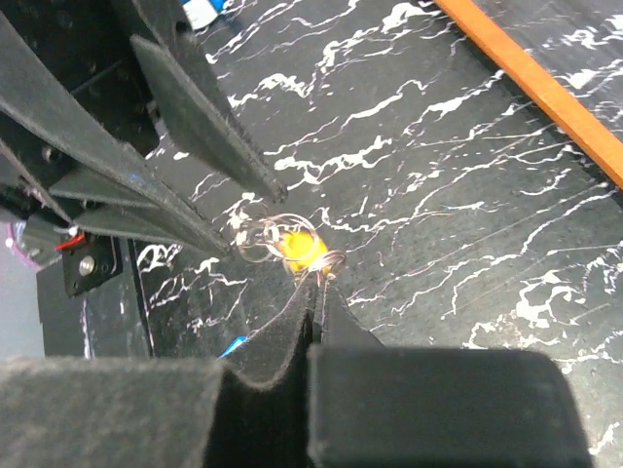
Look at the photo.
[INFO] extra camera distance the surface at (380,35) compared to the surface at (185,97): 251 mm
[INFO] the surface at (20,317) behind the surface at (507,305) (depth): 188 mm
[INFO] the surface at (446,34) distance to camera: 398 mm
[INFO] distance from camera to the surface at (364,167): 385 mm
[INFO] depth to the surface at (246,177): 194 mm
